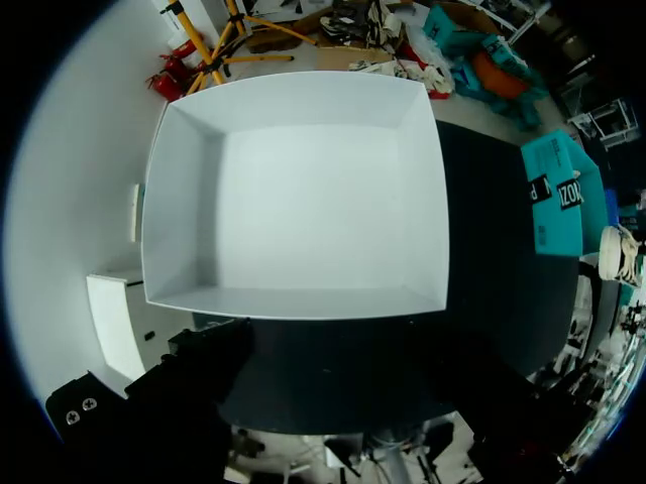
Ranking pixel (196, 99) and pixel (492, 145) by depth, the farther comes out as pixel (492, 145).
Ranking pixel (489, 118) and pixel (255, 329) by depth, the farther comes out as pixel (489, 118).
The distance separating pixel (352, 406) and the white box seen at (292, 202) is roughly 41.9 centimetres.
Straight-line distance, pixel (353, 247) to pixel (489, 118): 176.6 centimetres.
The camera depth at the white box seen at (292, 202) is 34.2 centimetres.
The image puts pixel (352, 406) at a depth of 35.0 centimetres.
